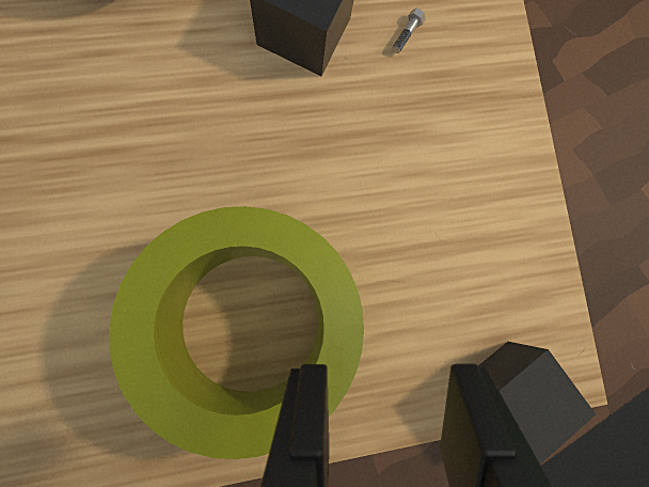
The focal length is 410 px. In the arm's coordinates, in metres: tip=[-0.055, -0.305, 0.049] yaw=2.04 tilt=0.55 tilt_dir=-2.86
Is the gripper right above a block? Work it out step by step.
Block: at (301, 29)
Going straight down, the gripper lands at: (341, 353)
Offset right in the picture ≈ -0.018 m
Offset up in the picture ≈ 0.167 m
Picture right, in the arm's axes = (cos(yaw), sin(yaw)) = (cos(2.04), sin(2.04)) = (-0.452, 0.892)
Picture up, in the arm's axes = (-sin(yaw), cos(yaw)) = (-0.892, -0.452)
Move = offset right × picture right + offset up × picture up = -0.018 × (-0.452, 0.892) + 0.167 × (-0.892, -0.452) = (-0.141, -0.092) m
Goal = tip + move = (-0.055, -0.305) + (-0.141, -0.092) = (-0.196, -0.397) m
Length of the move = √((-0.141)² + (-0.092)²) = 0.168 m
Lined up (within 0.02 m)? 0.168 ≥ 0.02, so no
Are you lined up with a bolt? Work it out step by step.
Bolt: at (409, 29)
Going straight down, the gripper lands at: (341, 353)
Offset right in the picture ≈ 0.048 m
Offset up in the picture ≈ 0.191 m
Picture right, in the arm's axes = (cos(yaw), sin(yaw)) = (cos(2.04), sin(2.04)) = (-0.452, 0.892)
Picture up, in the arm's axes = (-sin(yaw), cos(yaw)) = (-0.892, -0.452)
Move = offset right × picture right + offset up × picture up = 0.048 × (-0.452, 0.892) + 0.191 × (-0.892, -0.452) = (-0.192, -0.044) m
Goal = tip + move = (-0.055, -0.305) + (-0.192, -0.044) = (-0.247, -0.349) m
Length of the move = √((-0.192)² + (-0.044)²) = 0.197 m
Lined up (within 0.02 m)? 0.197 ≥ 0.02, so no
